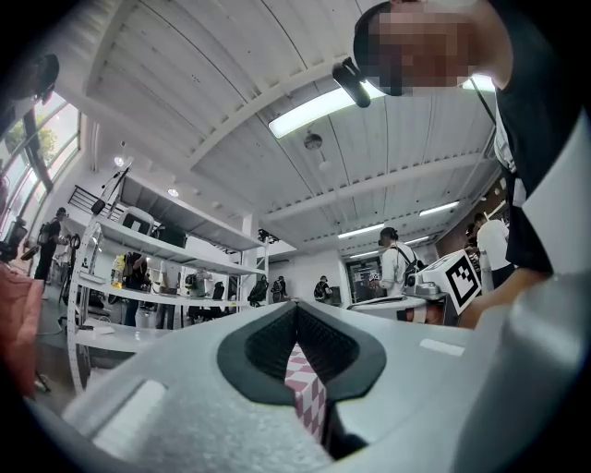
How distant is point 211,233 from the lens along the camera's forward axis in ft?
5.837

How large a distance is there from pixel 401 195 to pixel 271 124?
3333 millimetres

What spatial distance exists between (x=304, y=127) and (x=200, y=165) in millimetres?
1771

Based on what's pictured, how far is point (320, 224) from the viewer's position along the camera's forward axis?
3987 mm

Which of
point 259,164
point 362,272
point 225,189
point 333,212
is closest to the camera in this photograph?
point 259,164

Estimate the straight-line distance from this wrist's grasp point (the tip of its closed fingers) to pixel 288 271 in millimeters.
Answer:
5994

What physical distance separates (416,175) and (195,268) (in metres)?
4.088

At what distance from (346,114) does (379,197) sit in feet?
7.083

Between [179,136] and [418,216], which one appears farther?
[418,216]

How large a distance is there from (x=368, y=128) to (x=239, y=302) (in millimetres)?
2900

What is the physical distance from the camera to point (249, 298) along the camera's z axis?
1.746 m

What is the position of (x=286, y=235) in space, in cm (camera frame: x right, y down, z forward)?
(-25.7, 1.0, 415.5)

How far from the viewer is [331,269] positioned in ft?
17.505

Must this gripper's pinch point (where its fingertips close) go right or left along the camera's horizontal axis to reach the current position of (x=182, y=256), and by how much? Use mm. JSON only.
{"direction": "left", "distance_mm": 1206}

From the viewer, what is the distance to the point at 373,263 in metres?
5.824

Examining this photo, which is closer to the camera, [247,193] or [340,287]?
[247,193]

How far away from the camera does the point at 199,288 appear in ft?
12.380

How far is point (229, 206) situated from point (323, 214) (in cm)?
225.8

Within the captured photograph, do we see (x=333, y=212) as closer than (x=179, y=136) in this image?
No

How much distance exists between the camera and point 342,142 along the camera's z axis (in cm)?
181.5

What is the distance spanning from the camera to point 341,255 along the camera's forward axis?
575.5 cm

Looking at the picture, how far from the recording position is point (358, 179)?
2.502 meters

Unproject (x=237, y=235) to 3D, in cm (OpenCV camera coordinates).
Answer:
(-79.8, 0.5, 184.7)

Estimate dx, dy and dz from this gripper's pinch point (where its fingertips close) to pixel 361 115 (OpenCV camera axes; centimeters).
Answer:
(87.1, -163.5, 129.7)

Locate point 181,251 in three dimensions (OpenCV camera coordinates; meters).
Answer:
(-1.047, 0.157, 1.066)

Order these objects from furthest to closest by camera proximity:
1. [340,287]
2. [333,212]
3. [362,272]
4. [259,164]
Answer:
[362,272]
[340,287]
[333,212]
[259,164]

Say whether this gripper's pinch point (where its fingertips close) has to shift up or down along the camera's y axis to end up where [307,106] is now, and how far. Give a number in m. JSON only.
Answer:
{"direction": "up", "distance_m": 1.292}
